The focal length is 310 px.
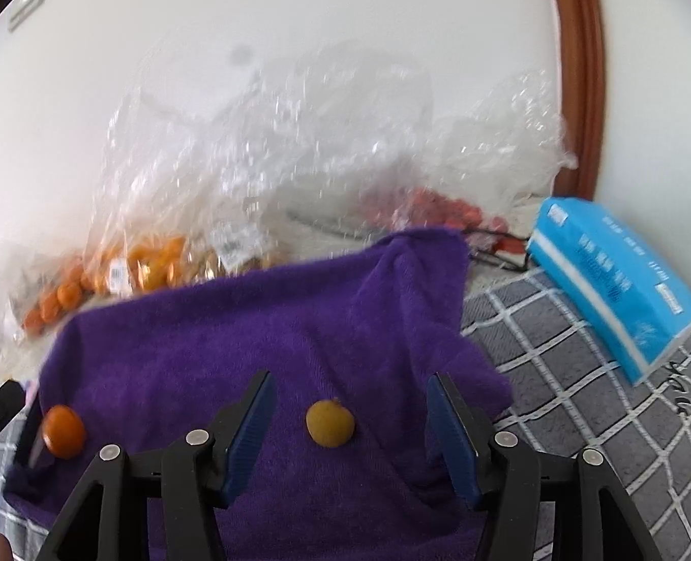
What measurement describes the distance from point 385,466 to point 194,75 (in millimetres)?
409

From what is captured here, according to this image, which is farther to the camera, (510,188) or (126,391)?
(510,188)

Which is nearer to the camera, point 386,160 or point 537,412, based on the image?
point 537,412

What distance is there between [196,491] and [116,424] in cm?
19.0

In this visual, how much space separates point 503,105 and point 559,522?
368mm

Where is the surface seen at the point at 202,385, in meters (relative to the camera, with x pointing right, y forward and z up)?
(-0.101, 0.194, -0.072)

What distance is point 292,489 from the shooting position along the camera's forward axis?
135mm

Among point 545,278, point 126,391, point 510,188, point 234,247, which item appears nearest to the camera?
point 126,391

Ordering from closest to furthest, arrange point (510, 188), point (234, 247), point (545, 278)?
point (545, 278)
point (234, 247)
point (510, 188)

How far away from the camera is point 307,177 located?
0.775ft

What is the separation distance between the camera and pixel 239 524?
119mm

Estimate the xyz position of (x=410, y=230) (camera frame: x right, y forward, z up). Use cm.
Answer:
(5.2, 24.8, 4.1)

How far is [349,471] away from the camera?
139mm

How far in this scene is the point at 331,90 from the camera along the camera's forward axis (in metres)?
0.171

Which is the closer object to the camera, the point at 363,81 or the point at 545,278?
the point at 363,81

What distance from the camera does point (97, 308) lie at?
22.9 cm

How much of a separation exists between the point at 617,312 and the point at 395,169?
193 mm

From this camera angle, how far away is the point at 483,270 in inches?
9.78

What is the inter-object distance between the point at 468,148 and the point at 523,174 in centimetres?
7.6

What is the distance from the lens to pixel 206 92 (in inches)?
11.46

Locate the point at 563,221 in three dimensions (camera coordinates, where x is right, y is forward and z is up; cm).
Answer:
(16.6, 19.5, 4.7)

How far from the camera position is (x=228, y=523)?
0.119 m

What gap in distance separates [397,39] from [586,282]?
0.328 m
